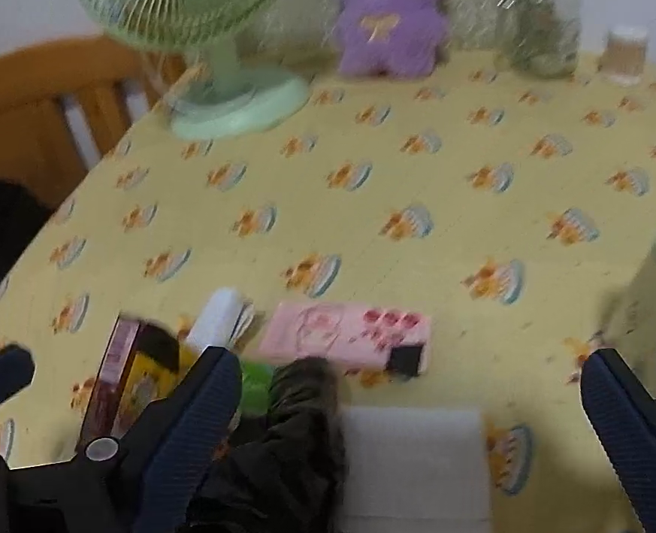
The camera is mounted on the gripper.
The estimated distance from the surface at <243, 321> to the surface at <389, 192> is 0.157 m.
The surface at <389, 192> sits 0.352 m from the camera.
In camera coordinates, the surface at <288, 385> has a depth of 0.180 m.
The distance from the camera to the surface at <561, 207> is 0.305 m.
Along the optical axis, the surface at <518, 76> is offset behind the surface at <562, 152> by 0.134 m.
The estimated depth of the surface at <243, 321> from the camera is 0.265 m.
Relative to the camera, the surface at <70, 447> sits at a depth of 0.228 m.
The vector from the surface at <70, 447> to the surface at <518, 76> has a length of 0.574 m.
